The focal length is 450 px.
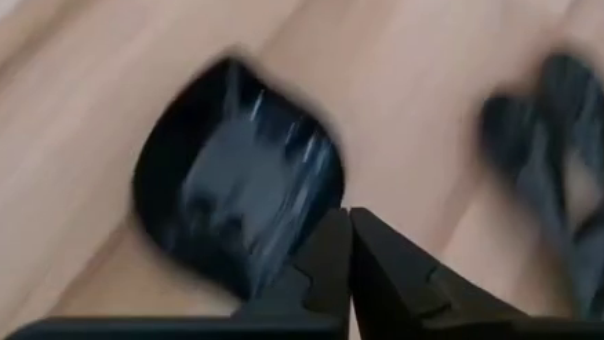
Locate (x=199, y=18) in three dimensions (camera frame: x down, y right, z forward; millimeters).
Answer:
(-73, -49, 213)

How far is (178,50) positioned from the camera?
0.209 metres

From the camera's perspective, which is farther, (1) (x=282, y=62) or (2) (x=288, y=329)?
(1) (x=282, y=62)

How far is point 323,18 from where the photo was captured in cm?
23.1

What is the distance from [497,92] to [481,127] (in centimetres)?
2.5

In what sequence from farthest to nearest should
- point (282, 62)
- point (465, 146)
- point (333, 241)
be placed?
point (465, 146) > point (282, 62) > point (333, 241)

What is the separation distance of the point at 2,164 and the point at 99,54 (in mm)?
61

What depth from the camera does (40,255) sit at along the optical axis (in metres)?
0.184

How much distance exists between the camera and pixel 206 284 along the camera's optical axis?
20.0 centimetres

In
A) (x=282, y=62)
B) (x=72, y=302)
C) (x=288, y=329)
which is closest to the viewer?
(x=288, y=329)

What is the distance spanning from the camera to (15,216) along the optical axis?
0.600 ft

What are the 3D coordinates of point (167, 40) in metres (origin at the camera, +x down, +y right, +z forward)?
(-0.061, -0.063, 0.208)

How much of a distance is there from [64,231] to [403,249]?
15.9 cm

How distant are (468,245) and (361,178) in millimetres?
70

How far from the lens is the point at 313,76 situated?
225 mm

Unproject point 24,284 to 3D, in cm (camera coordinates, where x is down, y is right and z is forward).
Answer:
(4.6, -11.1, 18.1)

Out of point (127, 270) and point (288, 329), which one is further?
point (127, 270)

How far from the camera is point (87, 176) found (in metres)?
0.192

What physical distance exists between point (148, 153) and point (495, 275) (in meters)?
0.189

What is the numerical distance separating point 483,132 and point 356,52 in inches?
3.21

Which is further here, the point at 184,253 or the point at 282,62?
the point at 282,62

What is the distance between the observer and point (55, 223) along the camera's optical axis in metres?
0.187

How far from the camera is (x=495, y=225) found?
0.800 ft
